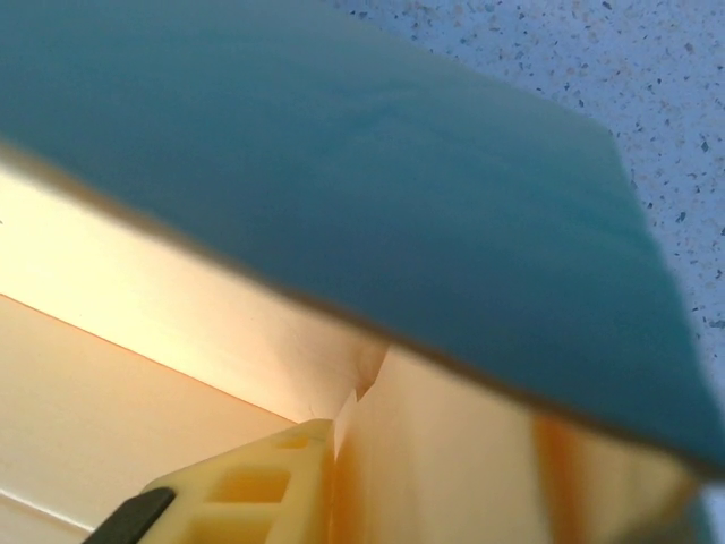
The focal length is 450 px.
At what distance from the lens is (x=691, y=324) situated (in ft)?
0.60

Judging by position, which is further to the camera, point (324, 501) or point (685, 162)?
point (685, 162)

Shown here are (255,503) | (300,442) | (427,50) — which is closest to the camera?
(255,503)

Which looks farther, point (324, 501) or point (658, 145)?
point (658, 145)

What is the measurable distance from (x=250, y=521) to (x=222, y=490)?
1.1 centimetres

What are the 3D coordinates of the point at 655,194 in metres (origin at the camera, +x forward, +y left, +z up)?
(0.181, -0.120, 0.034)

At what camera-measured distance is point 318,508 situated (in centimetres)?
6.5

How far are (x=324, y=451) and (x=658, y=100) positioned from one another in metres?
0.20

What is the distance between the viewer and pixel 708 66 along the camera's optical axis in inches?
7.30

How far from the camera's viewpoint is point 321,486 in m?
0.07

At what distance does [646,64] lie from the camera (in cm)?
18.3

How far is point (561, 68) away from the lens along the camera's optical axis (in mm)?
179

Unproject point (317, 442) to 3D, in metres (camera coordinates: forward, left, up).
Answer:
(0.078, 0.008, -0.029)

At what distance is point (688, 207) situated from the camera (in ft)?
0.60

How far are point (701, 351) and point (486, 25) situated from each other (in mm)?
159

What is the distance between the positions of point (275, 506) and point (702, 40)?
23.9 cm

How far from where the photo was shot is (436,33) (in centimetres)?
17.4
